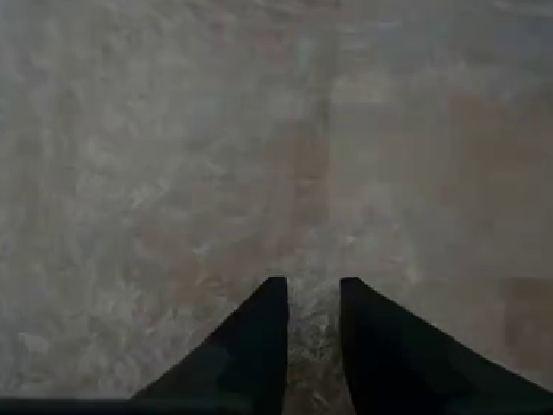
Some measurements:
[INFO] the spot at pixel (47, 340) z-depth: 108 mm.
[INFO] depth at the spot at pixel (309, 58): 134 mm.
[INFO] est. distance the spot at pixel (216, 152) to the spot at pixel (70, 364): 63 mm.
[INFO] camera-to-spot at pixel (216, 152) distance: 125 mm.
[INFO] the spot at pixel (319, 246) distance from viewpoint: 116 mm.
[INFO] viewer distance to the spot at pixel (70, 364): 106 mm.
[INFO] the spot at pixel (352, 120) depth (from camera): 129 mm.
